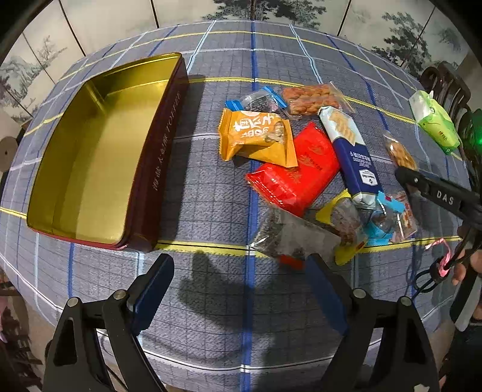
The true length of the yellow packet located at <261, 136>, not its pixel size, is 2.7 inches.
